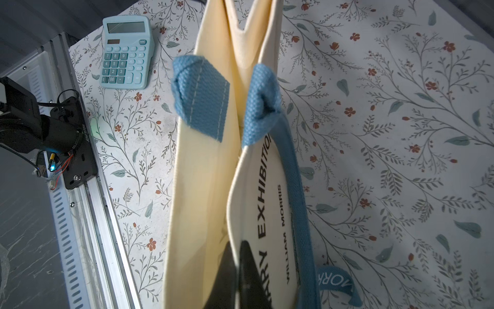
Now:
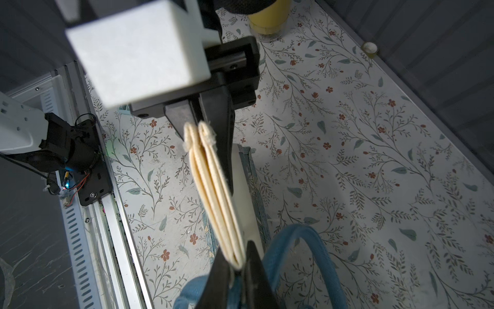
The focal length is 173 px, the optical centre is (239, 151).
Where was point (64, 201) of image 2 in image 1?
[49, 184]
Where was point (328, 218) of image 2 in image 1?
[350, 205]
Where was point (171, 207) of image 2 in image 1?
[158, 191]
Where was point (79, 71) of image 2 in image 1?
[63, 46]
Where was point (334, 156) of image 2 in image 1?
[359, 125]
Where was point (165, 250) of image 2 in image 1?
[151, 239]
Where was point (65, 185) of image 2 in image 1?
[51, 168]
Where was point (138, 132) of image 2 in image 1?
[122, 107]
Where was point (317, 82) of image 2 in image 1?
[338, 28]
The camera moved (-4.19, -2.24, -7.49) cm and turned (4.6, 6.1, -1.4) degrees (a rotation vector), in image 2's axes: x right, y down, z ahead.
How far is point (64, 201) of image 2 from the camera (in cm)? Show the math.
Same point in image 1: (49, 184)
Lens distortion: small
Corrected for the turn = (49, 184) rotated by (-4.6, -6.1, 1.4) degrees = (-3, 199)
Disparity in x = -3 - 64 = -67 px
Pixels from centre = -3 - 239 = -242 px
Depth = (focal length × move right - pixels from centre × move ahead) / disparity = (173 × (-4.19) - (-242) × (-7.49)) / (-67) = (-724.87 - 1812.58) / (-67) = -2537.45 / (-67) = 37.9 cm
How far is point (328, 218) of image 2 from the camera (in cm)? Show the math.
Same point in image 1: (350, 205)
Lens distortion: small
Corrected for the turn = (350, 205) rotated by (-4.6, -6.1, 1.4) degrees = (327, 219)
Disparity in x = 327 - 328 = -1 px, too small to triangulate
Estimated depth ≈ 35.7 cm
